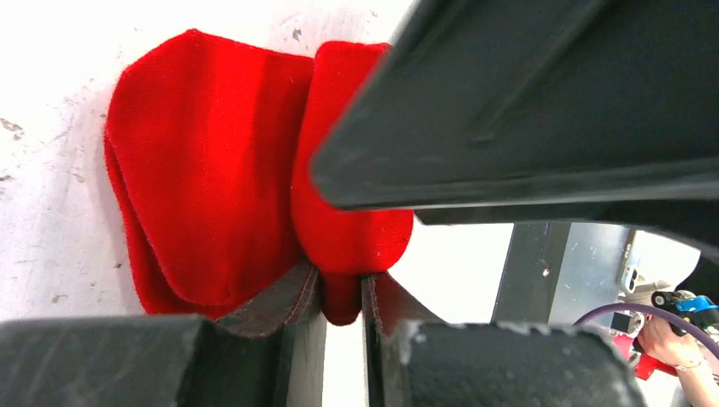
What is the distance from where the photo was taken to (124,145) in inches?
3.72

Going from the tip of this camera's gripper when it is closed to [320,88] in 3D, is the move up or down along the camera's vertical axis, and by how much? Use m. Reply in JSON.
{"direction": "up", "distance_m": 0.051}

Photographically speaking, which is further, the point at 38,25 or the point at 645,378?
the point at 645,378

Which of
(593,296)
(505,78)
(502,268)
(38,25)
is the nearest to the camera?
(505,78)

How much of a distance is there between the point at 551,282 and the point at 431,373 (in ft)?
1.287

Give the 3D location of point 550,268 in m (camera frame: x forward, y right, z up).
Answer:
(0.360, 0.191, -0.059)

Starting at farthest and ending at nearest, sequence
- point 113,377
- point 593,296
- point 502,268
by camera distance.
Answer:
point 593,296
point 502,268
point 113,377

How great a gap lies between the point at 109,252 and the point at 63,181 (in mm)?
22

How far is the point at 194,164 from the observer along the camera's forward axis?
0.101 meters

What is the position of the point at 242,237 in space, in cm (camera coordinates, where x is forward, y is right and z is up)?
(11.2, -3.5, -0.9)

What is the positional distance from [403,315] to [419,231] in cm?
12.7

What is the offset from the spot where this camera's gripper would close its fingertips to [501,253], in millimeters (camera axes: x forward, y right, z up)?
(130, 115, -17)

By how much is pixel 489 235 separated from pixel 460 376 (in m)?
0.245

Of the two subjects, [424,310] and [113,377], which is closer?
[113,377]

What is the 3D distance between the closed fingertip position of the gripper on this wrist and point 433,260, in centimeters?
8.5

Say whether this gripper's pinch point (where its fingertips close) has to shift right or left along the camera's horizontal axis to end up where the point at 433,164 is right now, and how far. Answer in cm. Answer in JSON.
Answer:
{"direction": "right", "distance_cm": 1.9}

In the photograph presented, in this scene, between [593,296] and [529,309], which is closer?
[529,309]

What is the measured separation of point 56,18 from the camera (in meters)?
0.086

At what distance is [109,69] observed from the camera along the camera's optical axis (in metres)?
0.094

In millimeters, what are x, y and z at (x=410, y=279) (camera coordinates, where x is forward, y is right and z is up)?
(204, 30, -39)

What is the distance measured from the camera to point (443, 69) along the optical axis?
2.60 inches

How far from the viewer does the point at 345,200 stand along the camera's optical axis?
0.077m

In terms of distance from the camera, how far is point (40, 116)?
0.087 metres

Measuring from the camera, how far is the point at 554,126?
0.191 feet

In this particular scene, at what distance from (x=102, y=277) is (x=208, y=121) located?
2.07 inches

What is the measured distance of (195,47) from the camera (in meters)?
0.099

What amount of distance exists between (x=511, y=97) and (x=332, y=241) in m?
0.062
